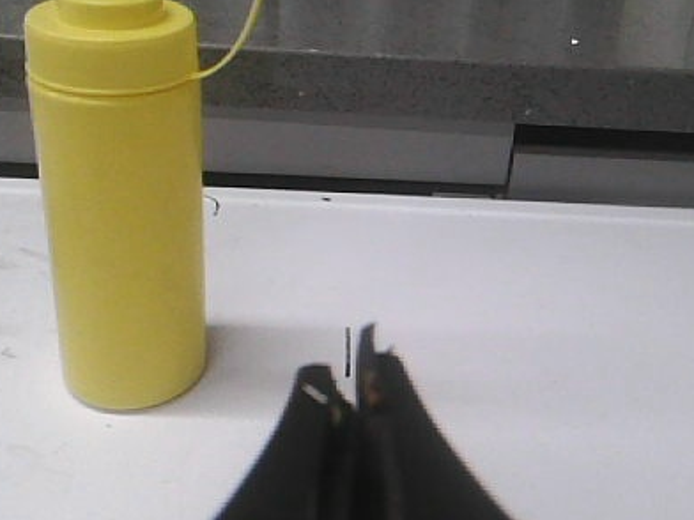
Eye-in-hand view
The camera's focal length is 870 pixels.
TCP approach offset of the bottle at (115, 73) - 198 mm
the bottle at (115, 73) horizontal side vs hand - left
